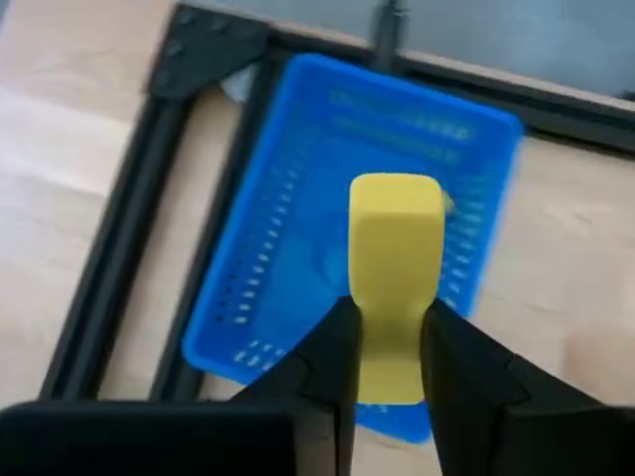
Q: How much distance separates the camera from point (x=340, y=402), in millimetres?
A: Estimated at 60 mm.
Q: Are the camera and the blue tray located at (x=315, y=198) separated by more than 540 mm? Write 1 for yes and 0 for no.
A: 0
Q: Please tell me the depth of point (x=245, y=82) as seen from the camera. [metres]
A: That's 0.257 m.
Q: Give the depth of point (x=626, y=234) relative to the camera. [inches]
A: Maybe 9.4 in.
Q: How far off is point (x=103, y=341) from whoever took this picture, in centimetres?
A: Roughly 23.2 cm.
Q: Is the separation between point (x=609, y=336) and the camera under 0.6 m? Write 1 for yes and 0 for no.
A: 1
